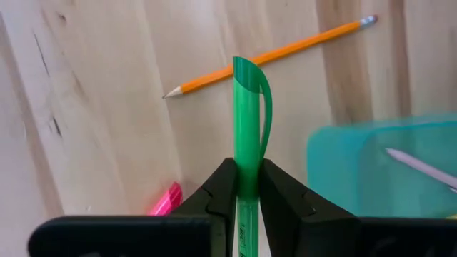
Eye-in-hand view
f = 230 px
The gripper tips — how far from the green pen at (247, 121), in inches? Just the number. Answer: 1.1
